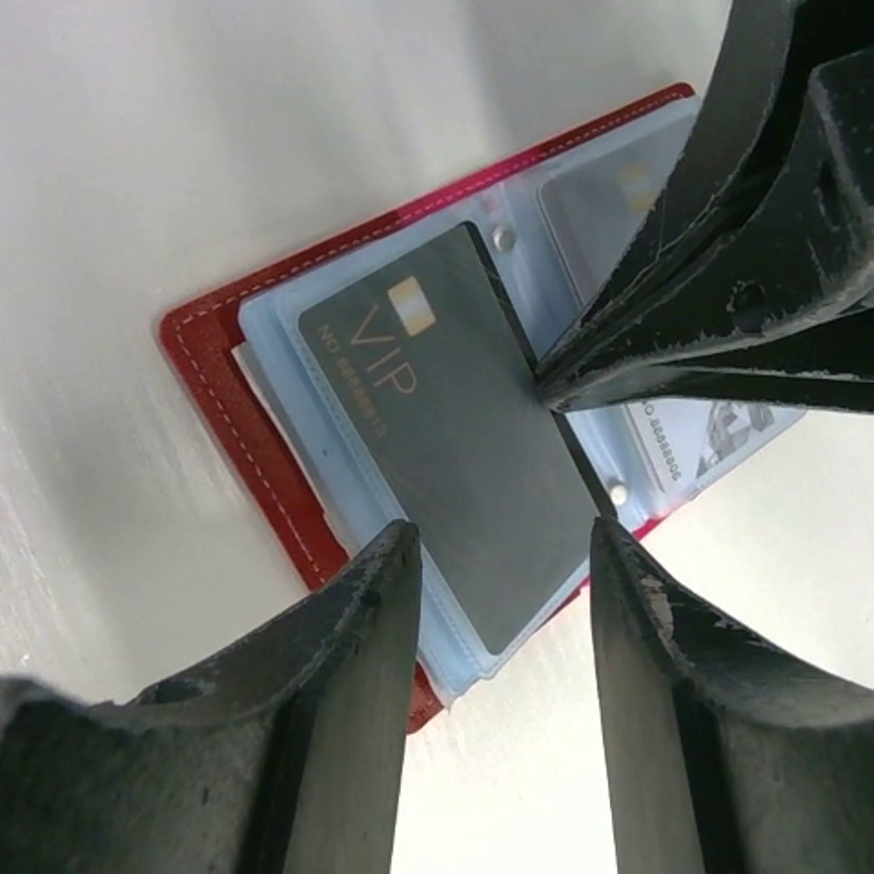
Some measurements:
What is the maximum extent of the black VIP card at pixel <412, 337>? Tell me briefly. -> 8.6 centimetres, roughly.
distance from the red card holder at pixel <197, 332> to the black VIP card at pixel <412, 337>? Tell me briefly. -> Around 4.4 centimetres, point to point.
